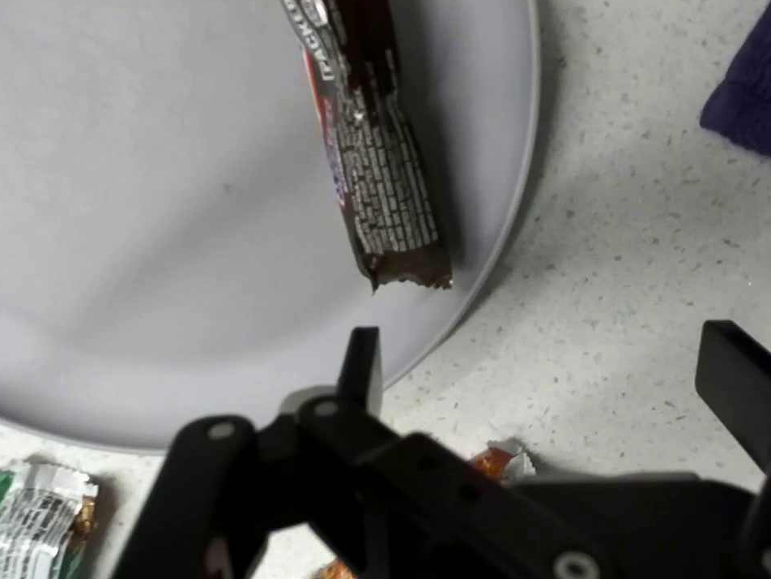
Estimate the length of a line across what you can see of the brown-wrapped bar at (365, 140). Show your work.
True size: about 2.7 cm
Edges: (327, 152), (411, 128)
Size in pixels = sqrt((411 - 327)^2 + (152 - 128)^2) = 87 px
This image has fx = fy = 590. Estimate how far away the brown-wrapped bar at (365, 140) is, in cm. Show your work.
Distance = focal length * true size / size in pixels = 590 * 2.7 / 87 = 18.3 cm
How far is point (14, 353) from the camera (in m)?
0.224
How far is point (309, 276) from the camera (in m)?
0.215
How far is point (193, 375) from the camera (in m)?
0.229
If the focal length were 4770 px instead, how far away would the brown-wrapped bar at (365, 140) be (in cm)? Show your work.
Distance = focal length * true size / size in pixels = 4770 * 2.7 / 87 = 148.0 cm
